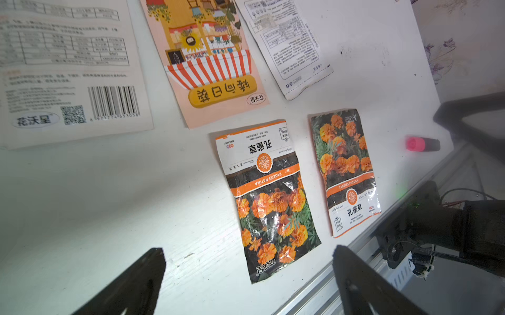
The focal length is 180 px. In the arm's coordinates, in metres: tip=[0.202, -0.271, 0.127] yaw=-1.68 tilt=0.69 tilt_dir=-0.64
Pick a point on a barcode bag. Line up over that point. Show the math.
Barcode bag: at (68, 68)
Going straight down, the gripper lands at: (210, 213)
Error right in the picture ≈ -0.133 m
Error up in the picture ≈ 0.133 m
Picture right, in the arm's axes = (cos(yaw), sin(yaw)) = (cos(-1.68), sin(-1.68)) = (-0.109, -0.994)
Picture up, in the arm's axes = (-sin(yaw), cos(yaw)) = (0.994, -0.109)
Move = error right · picture right + error up · picture up = -0.133 · (-0.109, -0.994) + 0.133 · (0.994, -0.109) = (0.147, 0.118) m
New position = tip + move = (0.202, -0.271) + (0.147, 0.118) = (0.349, -0.153) m
Length of the move = √(0.147² + 0.118²) = 0.189 m
Lined up to begin with (within 0.02 m)? 0.189 ≥ 0.02, so no
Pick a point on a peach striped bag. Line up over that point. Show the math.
Peach striped bag: at (213, 62)
Going straight down, the gripper lands at: (210, 213)
Error right in the picture ≈ -0.001 m
Error up in the picture ≈ 0.169 m
Picture right, in the arm's axes = (cos(yaw), sin(yaw)) = (cos(-1.68), sin(-1.68)) = (-0.109, -0.994)
Picture up, in the arm's axes = (-sin(yaw), cos(yaw)) = (0.994, -0.109)
Move = error right · picture right + error up · picture up = -0.001 · (-0.109, -0.994) + 0.169 · (0.994, -0.109) = (0.168, -0.017) m
New position = tip + move = (0.202, -0.271) + (0.168, -0.017) = (0.370, -0.288) m
Length of the move = √(0.168² + (-0.017)²) = 0.169 m
Lined up to begin with (within 0.02 m)? 0.169 ≥ 0.02, so no
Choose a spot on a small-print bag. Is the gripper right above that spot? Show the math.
Small-print bag: at (289, 46)
Going straight down, the gripper lands at: (210, 213)
Error right in the picture ≈ 0.109 m
Error up in the picture ≈ 0.217 m
Picture right, in the arm's axes = (cos(yaw), sin(yaw)) = (cos(-1.68), sin(-1.68)) = (-0.109, -0.994)
Picture up, in the arm's axes = (-sin(yaw), cos(yaw)) = (0.994, -0.109)
Move = error right · picture right + error up · picture up = 0.109 · (-0.109, -0.994) + 0.217 · (0.994, -0.109) = (0.204, -0.132) m
New position = tip + move = (0.202, -0.271) + (0.204, -0.132) = (0.406, -0.403) m
Length of the move = √(0.204² + (-0.132)²) = 0.243 m
Lined up (within 0.02 m)? 0.243 ≥ 0.02, so no
